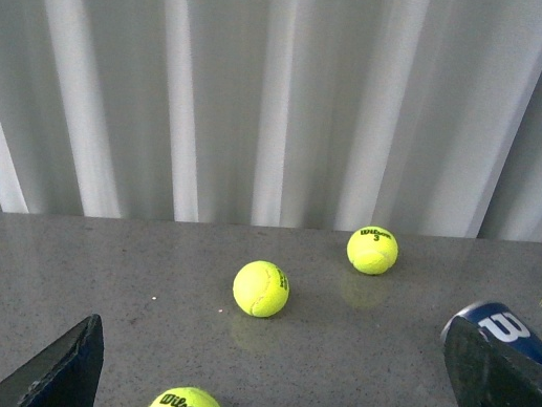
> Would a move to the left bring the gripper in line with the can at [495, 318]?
No.
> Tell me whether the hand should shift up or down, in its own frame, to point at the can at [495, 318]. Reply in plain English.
The gripper should go down.
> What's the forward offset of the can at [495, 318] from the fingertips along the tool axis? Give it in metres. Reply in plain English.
0.176 meters.
